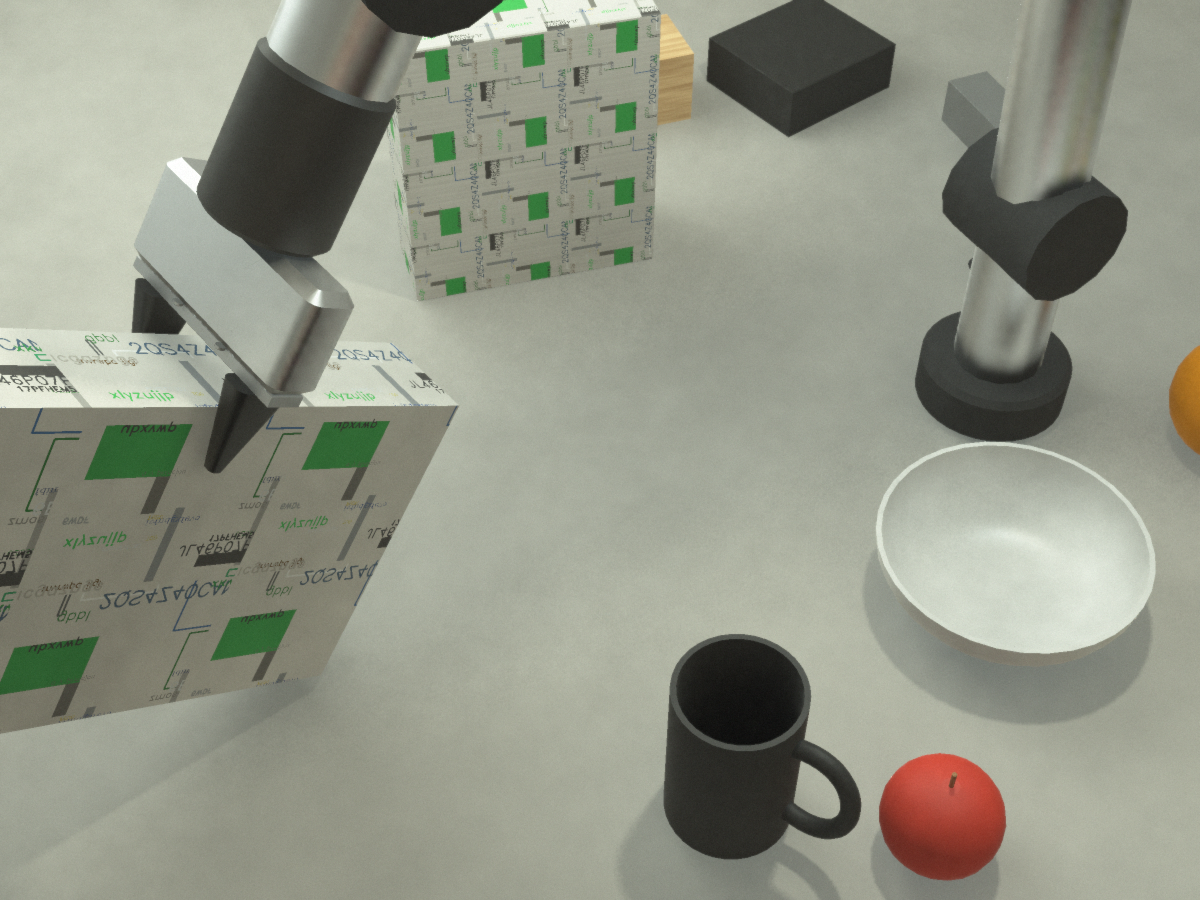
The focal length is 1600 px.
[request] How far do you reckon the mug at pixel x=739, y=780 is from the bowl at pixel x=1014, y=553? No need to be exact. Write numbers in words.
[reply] eleven inches
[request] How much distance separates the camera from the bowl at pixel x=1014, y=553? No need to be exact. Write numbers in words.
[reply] thirty-seven inches
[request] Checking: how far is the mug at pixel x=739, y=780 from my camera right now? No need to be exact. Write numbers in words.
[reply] twenty-nine inches
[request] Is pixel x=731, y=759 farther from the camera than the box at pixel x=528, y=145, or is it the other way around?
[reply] the box at pixel x=528, y=145
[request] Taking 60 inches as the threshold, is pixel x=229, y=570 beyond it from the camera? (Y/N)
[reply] N
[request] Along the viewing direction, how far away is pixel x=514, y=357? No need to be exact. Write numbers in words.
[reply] forty-one inches
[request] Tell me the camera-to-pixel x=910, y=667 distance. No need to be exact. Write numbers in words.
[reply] thirty-five inches
